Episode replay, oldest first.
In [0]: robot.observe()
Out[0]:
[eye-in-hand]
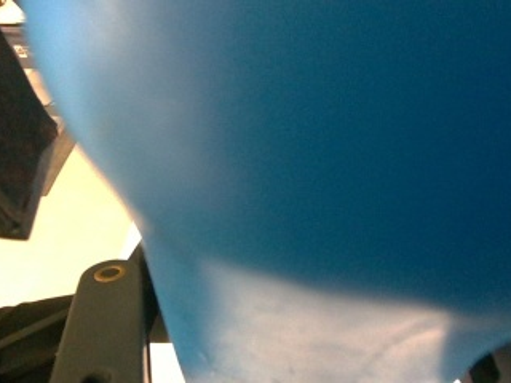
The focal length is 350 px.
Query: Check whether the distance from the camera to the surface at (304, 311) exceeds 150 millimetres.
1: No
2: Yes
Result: 1
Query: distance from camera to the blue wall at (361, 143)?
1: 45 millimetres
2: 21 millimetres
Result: 1
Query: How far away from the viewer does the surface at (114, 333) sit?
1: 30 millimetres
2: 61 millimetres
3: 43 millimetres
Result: 2
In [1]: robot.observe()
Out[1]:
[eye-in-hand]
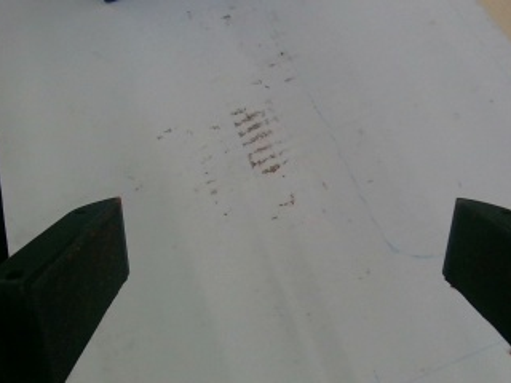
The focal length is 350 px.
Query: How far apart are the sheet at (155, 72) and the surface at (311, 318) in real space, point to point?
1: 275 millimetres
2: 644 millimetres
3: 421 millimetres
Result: 1
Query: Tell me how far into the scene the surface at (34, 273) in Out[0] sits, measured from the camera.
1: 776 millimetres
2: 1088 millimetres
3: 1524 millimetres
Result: 2
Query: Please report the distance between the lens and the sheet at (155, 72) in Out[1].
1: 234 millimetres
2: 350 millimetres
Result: 2
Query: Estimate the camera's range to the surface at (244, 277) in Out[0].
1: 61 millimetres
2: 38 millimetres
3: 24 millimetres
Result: 1
